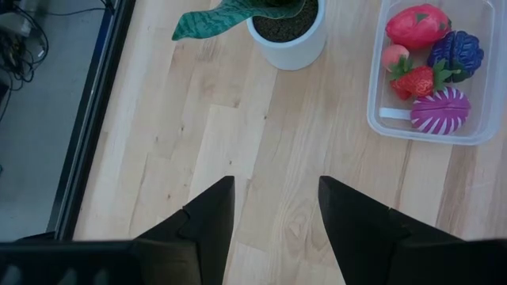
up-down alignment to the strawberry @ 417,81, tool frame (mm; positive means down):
-26
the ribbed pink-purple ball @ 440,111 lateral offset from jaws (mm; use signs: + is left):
-190
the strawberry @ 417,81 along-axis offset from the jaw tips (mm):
189
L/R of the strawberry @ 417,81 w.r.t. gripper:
right
